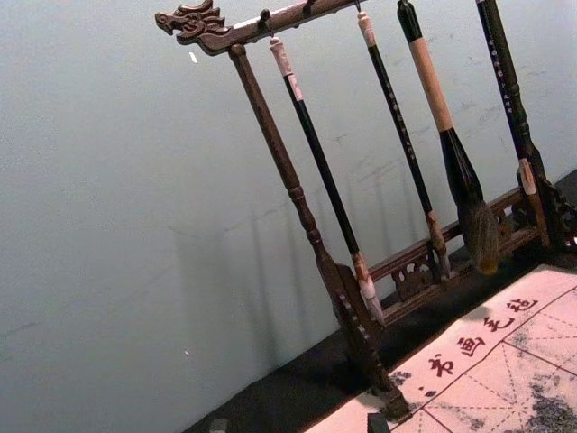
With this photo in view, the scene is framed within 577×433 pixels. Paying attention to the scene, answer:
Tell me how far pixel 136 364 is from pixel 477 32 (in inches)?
21.40

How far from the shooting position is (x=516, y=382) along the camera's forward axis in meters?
0.211

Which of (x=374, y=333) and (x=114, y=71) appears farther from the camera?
(x=114, y=71)

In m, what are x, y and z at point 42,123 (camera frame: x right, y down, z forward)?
(-0.214, -0.076, 0.304)

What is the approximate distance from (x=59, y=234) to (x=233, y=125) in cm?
19.3

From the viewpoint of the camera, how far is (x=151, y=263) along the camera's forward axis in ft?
1.176

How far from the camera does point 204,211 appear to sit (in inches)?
14.39

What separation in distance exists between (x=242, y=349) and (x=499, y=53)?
36.6 cm

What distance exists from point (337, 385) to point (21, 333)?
11.65 inches

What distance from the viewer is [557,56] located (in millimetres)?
471

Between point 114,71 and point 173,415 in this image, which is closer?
point 114,71

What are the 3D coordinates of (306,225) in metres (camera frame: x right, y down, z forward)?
(0.011, 0.010, 0.243)

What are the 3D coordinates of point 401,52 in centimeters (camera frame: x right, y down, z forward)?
(12.4, -17.6, 39.3)

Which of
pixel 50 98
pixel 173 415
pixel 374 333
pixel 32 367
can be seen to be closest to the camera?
pixel 374 333

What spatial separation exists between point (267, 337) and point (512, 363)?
0.778ft

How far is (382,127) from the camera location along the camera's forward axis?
0.395 metres

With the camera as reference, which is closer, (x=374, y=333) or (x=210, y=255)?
(x=374, y=333)

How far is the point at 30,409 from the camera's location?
0.345 meters

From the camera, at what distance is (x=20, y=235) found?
1.035 feet

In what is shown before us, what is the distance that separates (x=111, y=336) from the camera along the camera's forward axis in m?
0.358

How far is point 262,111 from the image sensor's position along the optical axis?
223mm

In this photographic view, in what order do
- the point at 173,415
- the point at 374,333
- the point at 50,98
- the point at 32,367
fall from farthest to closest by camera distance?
the point at 173,415 > the point at 32,367 > the point at 50,98 > the point at 374,333

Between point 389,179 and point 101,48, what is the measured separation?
313 millimetres
